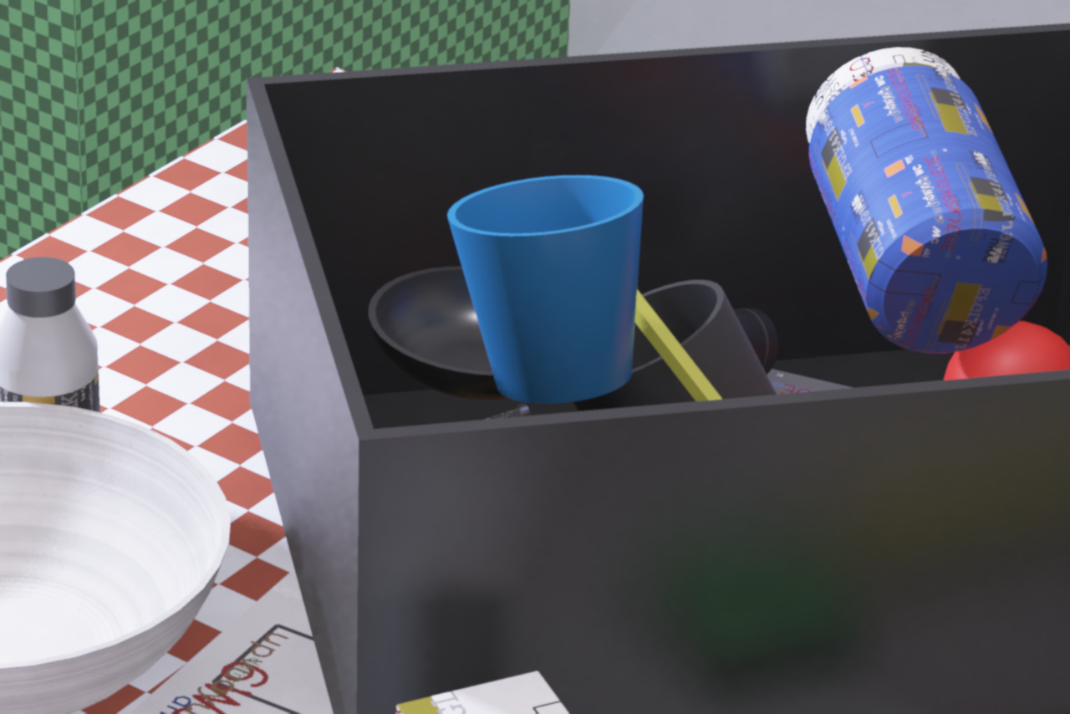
1. How far is the cup seen at [553, 283] from me, looking through this camera?
1.45 m
2. How far is the jar seen at [923, 202] from me, looking through this camera?
1.56 m
3. How far is the spot at pixel [53, 393] from me, looking through this camera?
1.59 m
4. How far is the spot at pixel [248, 445] from me, looking through this camera?
1.69 m
5. How far is the spot at pixel [262, 456] from me, looking through this camera?
1.68 m
